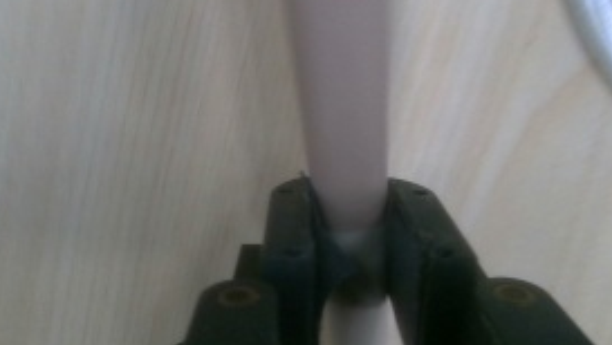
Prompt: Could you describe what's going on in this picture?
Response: Two dark gripper fingers are closed around or right beside a long, pale pinkish-grey object that runs up to the top of the view. Behind it is a light surface with a wood grain, and part of something shiny and silvery shows in the top right corner. The picture is rather blurry.

Prompt: Estimate the real-world distance between the spot at <557, 131> and the pale pink handle at <341, 86>.
Response: About 7.7 centimeters

Prompt: I want to know how far the spot at <218, 249> is from the spot at <28, 328>.
Response: About 5.3 centimeters

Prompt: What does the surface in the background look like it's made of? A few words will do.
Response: Light-coloured wood or wood-effect laminate.

Prompt: How far from the camera would you say the pale pink handle at <341, 86> is?
Response: About 7.7 centimeters

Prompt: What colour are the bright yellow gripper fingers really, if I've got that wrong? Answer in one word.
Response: Black

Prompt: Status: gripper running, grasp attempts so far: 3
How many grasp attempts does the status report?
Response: The status reports 3 grasp attempts so far.

